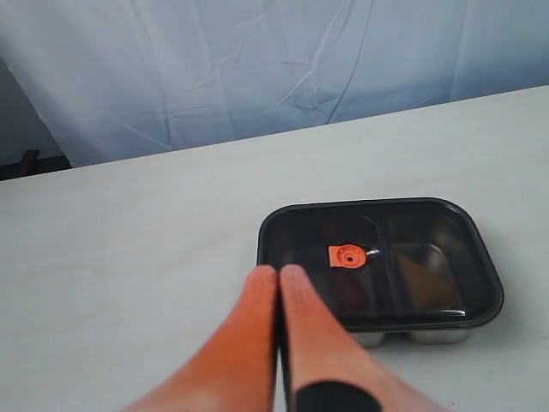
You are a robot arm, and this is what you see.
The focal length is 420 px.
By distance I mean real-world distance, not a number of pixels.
> distance from the spot at pixel (308,341) to the spot at pixel (194,372)?
22 millimeters
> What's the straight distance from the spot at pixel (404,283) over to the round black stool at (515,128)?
I can't see the round black stool here.
